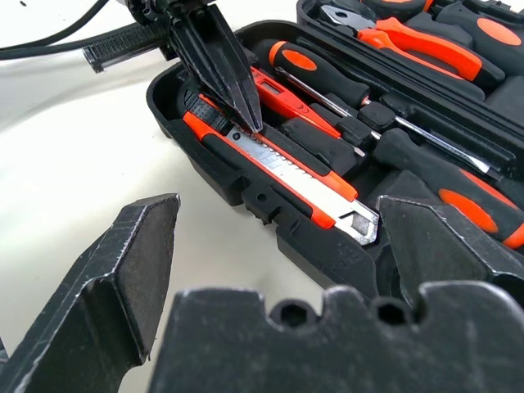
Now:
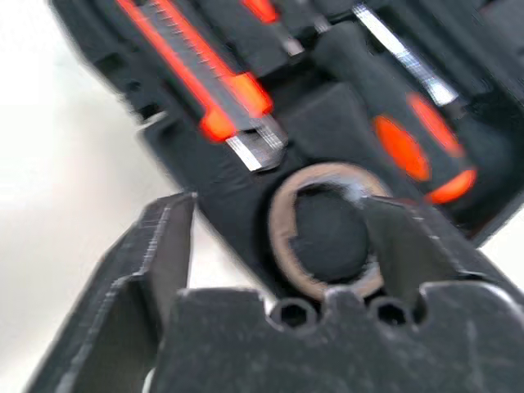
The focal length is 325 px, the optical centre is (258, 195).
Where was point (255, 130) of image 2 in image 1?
[353, 213]
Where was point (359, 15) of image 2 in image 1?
[400, 121]
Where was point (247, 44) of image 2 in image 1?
[328, 155]
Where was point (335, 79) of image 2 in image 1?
[397, 168]
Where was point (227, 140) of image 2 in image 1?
[335, 225]
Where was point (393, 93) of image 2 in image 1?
[446, 171]
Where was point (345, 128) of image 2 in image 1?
hidden
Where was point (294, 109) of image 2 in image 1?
[377, 194]
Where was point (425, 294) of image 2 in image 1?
on the gripper
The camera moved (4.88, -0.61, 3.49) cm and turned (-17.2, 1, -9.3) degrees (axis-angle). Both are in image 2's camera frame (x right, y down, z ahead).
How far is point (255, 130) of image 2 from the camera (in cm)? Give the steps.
Same point in image 1: (353, 213)
Lens distortion: small
Without the rotation = (353, 213) rotated by (17.2, -1, 9.3) degrees = (353, 130)
Shift in x = 353 − 255 = 98 px
Pixels from centre = 353 − 258 = 95 px
Depth = (focal length × move right − pixels from centre × move ahead) / shift = (325 × 4.88 − 95 × 3.49) / 98 = (1586 − 331.55) / 98 = 1254.45 / 98 = 12.8 cm
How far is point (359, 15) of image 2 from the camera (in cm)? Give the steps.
Same point in image 1: (400, 121)
Lens distortion: small
Without the rotation = (400, 121) rotated by (17.2, -1, 9.3) degrees = (428, 37)
Shift in x = 428 − 359 = 69 px
Pixels from centre = 428 − 258 = 170 px
Depth = (focal length × move right − pixels from centre × move ahead) / shift = (325 × 4.88 − 170 × 3.49) / 69 = (1586 − 593.3) / 69 = 992.7 / 69 = 14.4 cm
